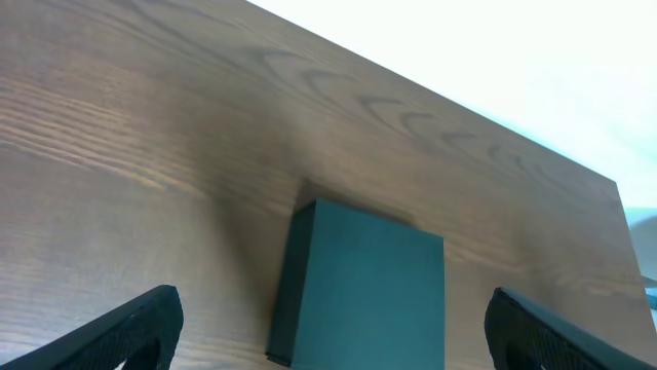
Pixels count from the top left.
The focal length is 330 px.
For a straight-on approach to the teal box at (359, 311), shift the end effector 3.2 cm to the right and 22.3 cm down.
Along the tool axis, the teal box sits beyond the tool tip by 20.5 cm.
